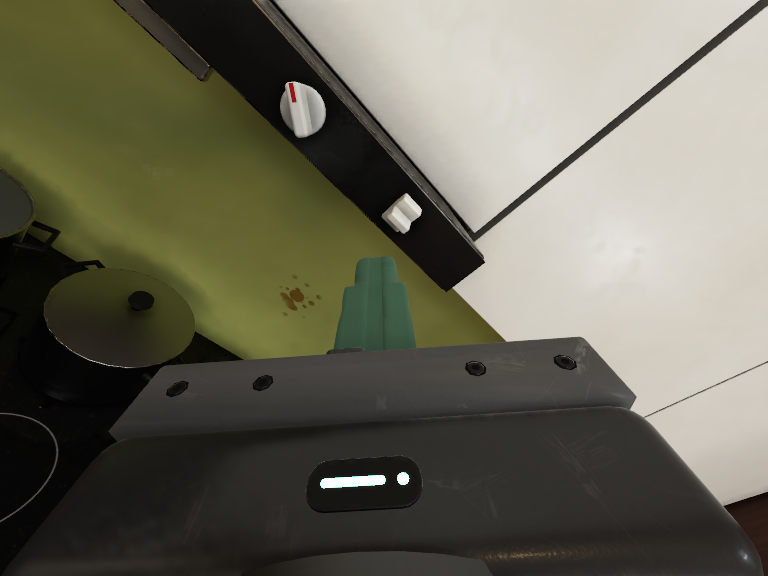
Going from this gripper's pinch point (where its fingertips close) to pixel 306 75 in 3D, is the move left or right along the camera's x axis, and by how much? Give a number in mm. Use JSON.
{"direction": "left", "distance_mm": 37}

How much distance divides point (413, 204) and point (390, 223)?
2.0cm

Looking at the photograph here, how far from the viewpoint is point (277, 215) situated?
597mm

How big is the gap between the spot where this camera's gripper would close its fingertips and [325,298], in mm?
554

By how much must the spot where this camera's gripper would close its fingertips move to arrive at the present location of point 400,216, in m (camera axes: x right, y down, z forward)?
(0.014, -0.037, 0.023)

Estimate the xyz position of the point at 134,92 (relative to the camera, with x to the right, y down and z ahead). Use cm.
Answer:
(-40.7, -31.9, 48.8)

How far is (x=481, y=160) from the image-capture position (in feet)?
0.755

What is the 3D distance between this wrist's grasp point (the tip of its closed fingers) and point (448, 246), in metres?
0.071

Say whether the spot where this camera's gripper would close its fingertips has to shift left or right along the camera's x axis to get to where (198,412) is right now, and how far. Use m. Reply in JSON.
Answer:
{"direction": "left", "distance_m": 0.037}

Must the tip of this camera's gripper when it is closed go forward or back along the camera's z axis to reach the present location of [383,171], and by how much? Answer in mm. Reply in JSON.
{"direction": "forward", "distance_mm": 20}

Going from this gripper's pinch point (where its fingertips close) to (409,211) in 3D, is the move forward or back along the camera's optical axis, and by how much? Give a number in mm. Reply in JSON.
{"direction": "forward", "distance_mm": 25}

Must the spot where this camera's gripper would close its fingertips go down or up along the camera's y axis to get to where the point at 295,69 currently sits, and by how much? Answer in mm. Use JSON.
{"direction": "up", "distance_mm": 106}

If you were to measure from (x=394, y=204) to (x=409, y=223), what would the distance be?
15 millimetres

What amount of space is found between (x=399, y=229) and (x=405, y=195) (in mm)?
21

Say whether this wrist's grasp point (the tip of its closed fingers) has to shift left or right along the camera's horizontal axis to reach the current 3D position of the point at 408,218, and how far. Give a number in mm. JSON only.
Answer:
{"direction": "right", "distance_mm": 19}

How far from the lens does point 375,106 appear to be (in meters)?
0.210

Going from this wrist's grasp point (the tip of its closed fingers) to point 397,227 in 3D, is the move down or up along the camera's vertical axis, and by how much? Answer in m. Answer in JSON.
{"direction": "up", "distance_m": 0.030}

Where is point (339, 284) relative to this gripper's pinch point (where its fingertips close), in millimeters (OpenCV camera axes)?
(-98, 0, 518)

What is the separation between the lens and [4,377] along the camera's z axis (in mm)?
454

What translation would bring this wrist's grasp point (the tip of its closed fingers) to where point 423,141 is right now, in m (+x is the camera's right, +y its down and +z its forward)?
(0.033, -0.101, 0.059)
